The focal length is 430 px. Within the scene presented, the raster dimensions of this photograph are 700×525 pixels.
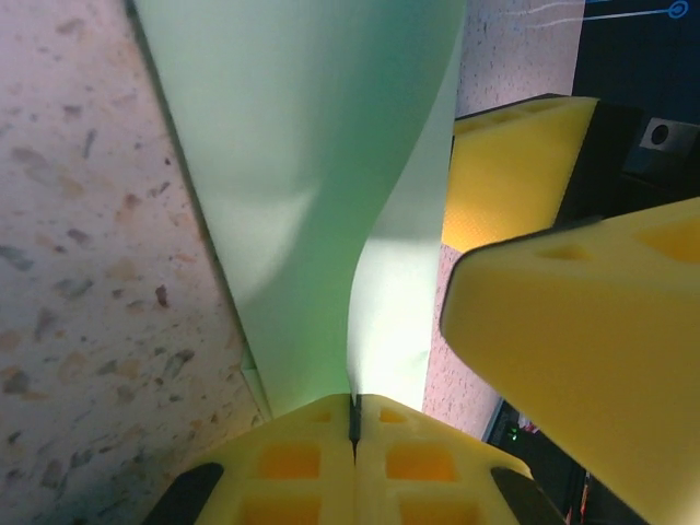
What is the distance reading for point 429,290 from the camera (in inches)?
4.50

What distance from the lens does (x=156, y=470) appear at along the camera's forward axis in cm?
6.8

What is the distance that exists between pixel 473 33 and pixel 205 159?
0.14 metres

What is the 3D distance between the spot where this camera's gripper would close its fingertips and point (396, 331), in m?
0.03

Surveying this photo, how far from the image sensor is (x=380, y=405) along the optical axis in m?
0.08

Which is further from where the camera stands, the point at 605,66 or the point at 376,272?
the point at 605,66

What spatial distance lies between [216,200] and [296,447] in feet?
0.14

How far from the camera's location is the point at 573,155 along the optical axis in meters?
0.12

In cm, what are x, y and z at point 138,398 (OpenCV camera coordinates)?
(-3.2, 2.0, 6.3)

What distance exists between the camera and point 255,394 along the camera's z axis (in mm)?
86

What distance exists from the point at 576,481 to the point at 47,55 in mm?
431

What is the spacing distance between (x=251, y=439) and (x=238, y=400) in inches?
0.56

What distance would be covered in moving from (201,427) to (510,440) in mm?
378

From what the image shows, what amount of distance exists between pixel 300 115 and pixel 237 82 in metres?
0.01

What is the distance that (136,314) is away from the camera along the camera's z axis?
6.0cm

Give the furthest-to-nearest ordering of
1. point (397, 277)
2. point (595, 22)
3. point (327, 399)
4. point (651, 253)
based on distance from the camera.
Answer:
point (595, 22)
point (397, 277)
point (327, 399)
point (651, 253)

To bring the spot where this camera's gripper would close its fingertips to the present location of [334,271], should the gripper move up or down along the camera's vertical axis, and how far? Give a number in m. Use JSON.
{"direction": "up", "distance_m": 0.032}

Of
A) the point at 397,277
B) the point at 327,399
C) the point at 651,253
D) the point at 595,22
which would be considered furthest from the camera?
the point at 595,22

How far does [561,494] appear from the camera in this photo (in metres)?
0.34

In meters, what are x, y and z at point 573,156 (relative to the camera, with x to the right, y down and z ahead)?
(0.062, -0.029, 0.118)

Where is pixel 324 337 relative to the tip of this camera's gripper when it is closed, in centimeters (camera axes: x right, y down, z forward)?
(-0.7, -1.7, 0.3)

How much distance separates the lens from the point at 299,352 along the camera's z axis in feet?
0.30

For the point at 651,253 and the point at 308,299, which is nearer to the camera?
the point at 651,253

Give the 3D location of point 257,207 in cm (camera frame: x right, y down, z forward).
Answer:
(-1.6, -0.9, 7.4)

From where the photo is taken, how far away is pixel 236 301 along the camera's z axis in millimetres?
76

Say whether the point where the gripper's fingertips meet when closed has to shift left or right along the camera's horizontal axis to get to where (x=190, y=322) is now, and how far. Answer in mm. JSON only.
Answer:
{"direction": "left", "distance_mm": 27}

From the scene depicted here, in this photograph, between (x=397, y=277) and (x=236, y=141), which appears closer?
(x=236, y=141)
